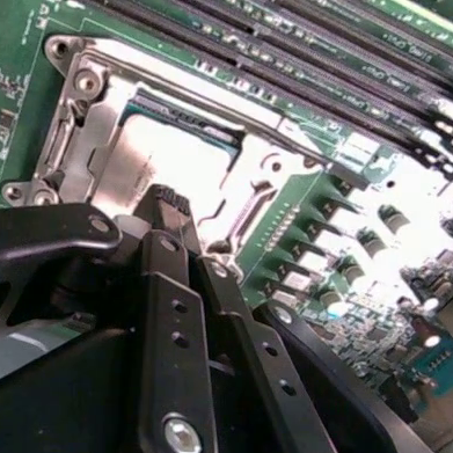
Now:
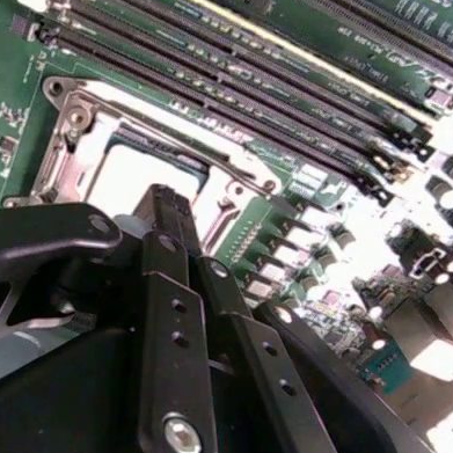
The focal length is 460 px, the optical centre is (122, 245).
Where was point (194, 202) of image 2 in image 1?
[221, 183]
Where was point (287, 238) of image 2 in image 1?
[330, 221]
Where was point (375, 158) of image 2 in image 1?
[438, 123]
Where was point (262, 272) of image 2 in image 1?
[300, 262]
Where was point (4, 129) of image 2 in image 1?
[0, 101]
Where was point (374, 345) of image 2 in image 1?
[426, 342]
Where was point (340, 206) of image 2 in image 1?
[391, 183]
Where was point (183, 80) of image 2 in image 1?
[211, 35]
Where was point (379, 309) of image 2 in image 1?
[435, 301]
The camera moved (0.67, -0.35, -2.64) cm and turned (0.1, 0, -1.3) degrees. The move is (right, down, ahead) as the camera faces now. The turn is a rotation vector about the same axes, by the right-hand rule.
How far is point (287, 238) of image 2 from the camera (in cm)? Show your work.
In image 1: (330, 221)
Lens distortion: small
Corrected for the turn = (330, 221) rotated by (-0.1, 0, 1.3) degrees = (330, 227)
Shift in x = 330 - 287 = 43 px
Pixels from centre = 330 - 122 = 208 px
Depth = (focal length · move right - pixels from centre · move ahead) / shift = (460 · 0.67 - 208 · (-2.64)) / 43 = (308.2 - (-549.12)) / 43 = 857.32 / 43 = 19.9 cm
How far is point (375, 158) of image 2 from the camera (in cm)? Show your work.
In image 1: (438, 123)
Lens distortion: small
Corrected for the turn = (438, 123) rotated by (-0.1, 0, 1.3) degrees = (441, 131)
Shift in x = 441 - 375 = 66 px
Pixels from centre = 441 - 122 = 319 px
Depth = (focal length · move right - pixels from centre · move ahead) / shift = (460 · 0.67 - 319 · (-2.64)) / 66 = (308.2 - (-842.16)) / 66 = 1150.36 / 66 = 17.4 cm
